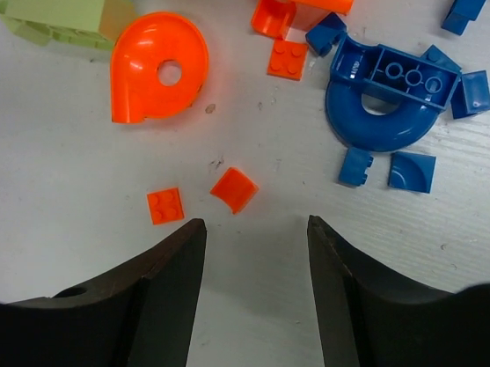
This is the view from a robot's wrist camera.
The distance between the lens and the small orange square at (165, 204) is 17.2 cm.
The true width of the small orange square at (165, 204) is 1.7 cm.
